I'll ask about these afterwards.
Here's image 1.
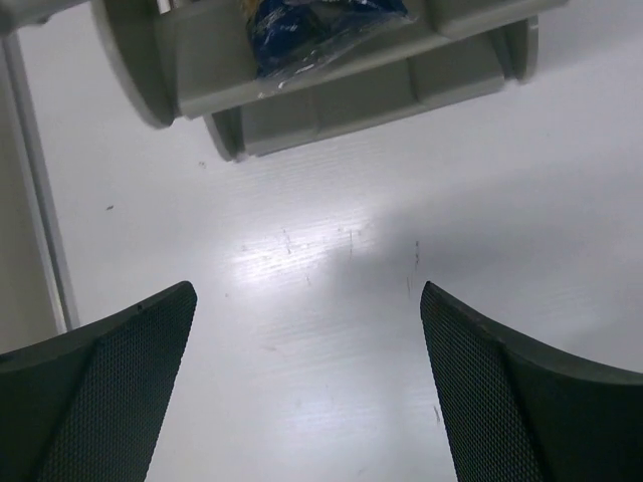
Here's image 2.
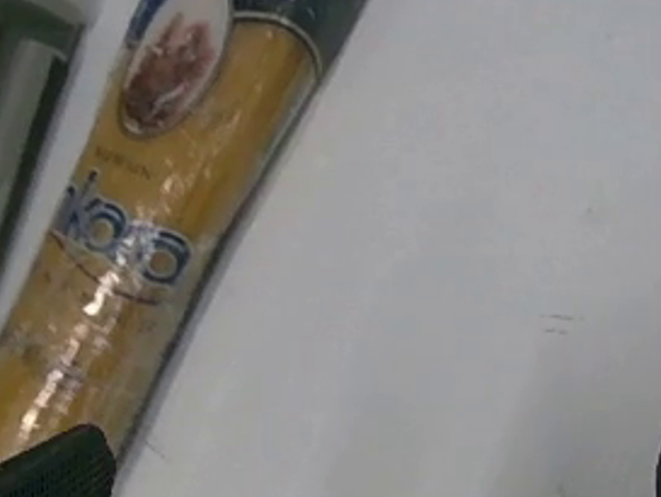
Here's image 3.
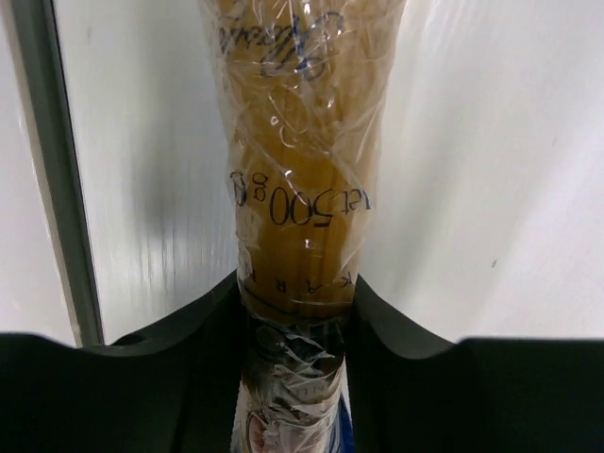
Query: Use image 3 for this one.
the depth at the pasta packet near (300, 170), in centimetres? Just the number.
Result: 7.8
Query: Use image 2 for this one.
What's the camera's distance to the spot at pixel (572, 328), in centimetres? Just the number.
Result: 20.7
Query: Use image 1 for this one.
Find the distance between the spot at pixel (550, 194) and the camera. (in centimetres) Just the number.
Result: 29.7
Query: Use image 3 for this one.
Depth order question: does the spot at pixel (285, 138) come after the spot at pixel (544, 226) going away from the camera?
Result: no
